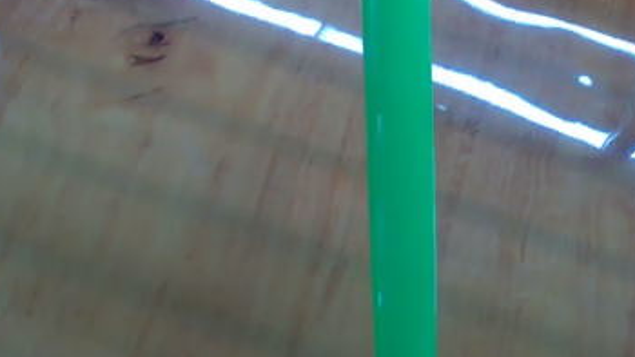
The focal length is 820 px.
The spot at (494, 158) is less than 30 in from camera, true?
yes
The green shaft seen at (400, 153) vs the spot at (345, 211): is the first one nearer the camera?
yes
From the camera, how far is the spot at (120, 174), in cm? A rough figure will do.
35 cm
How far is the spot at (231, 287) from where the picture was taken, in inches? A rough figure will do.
13 in
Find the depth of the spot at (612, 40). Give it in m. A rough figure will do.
0.37 m
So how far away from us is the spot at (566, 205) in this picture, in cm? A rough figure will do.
34 cm
